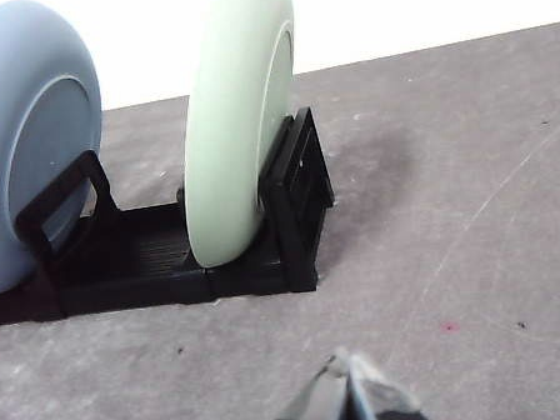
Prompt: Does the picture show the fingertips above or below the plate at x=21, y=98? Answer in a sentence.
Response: In the picture, the fingertips are below the plate at x=21, y=98.

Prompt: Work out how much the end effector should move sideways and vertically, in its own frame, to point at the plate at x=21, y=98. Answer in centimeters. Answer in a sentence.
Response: It's 18.6cm left and 4.2cm up in the gripper's frame.

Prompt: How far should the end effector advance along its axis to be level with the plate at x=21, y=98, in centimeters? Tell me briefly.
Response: 22.0cm forward.

